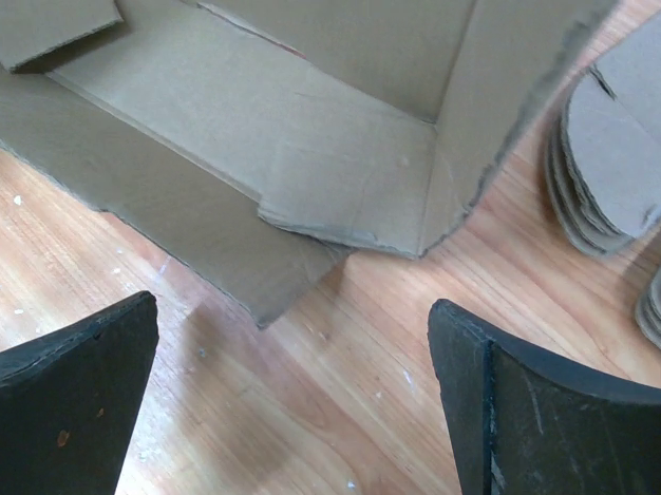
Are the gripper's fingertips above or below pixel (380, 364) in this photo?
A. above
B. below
A
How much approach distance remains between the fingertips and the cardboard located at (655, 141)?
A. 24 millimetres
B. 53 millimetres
B
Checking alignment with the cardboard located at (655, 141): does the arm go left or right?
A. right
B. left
A
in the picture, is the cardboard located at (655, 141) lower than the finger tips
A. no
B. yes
A
